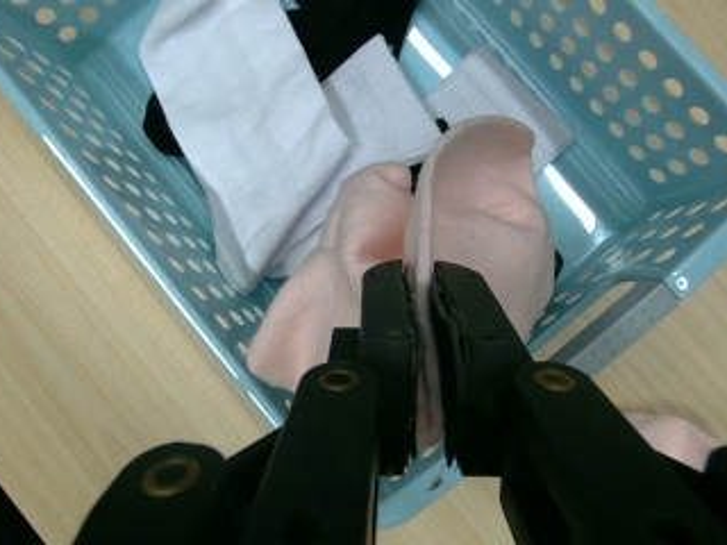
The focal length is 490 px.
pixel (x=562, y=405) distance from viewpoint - 0.064 metres
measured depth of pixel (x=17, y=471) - 0.276 metres
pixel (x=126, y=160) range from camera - 0.245 metres
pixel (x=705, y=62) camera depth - 0.178 metres
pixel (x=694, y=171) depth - 0.213 metres
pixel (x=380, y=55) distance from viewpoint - 0.249 metres
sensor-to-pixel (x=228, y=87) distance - 0.263 metres
